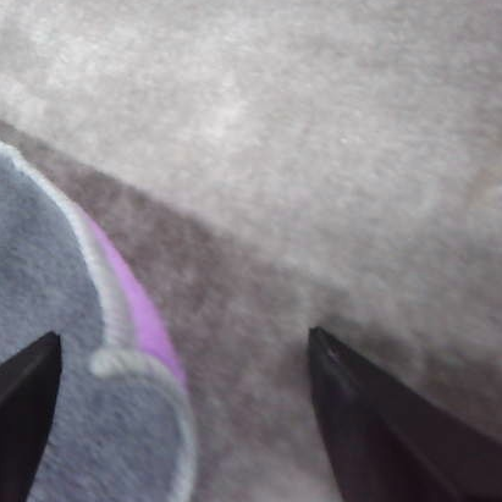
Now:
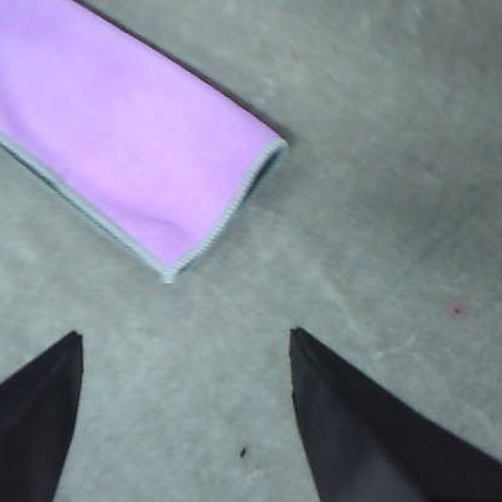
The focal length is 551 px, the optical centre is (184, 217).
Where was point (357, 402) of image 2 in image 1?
on the gripper
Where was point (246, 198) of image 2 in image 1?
out of view
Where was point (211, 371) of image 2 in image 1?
out of view
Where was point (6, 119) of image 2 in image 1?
out of view
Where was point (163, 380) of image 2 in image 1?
out of view
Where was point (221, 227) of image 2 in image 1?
out of view
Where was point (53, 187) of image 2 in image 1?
out of view
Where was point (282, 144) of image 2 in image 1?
out of view
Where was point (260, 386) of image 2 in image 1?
out of view
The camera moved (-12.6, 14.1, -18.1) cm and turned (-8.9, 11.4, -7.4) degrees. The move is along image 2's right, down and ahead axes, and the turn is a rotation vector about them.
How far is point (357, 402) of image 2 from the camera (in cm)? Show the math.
In image 1: it moves with the camera, so can't triangulate
Depth: about 9.1 cm
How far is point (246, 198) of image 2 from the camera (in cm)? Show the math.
In image 1: out of view, so can't triangulate
Depth: about 32.6 cm
